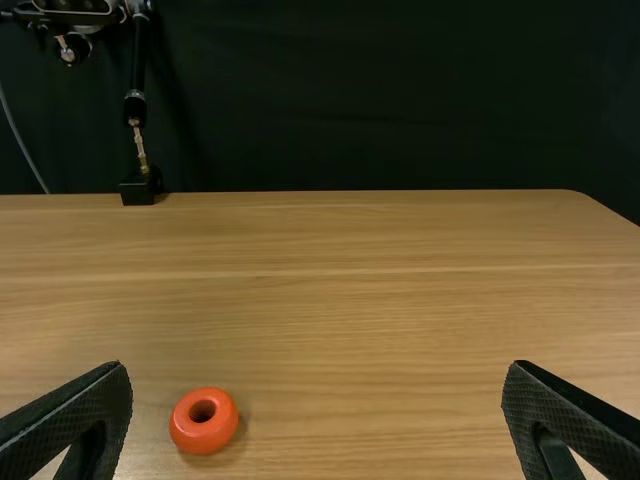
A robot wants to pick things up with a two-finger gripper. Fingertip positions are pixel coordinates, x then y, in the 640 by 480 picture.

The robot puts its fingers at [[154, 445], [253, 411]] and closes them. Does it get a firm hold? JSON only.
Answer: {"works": true}

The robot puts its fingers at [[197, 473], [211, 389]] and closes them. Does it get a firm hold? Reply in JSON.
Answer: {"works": true}

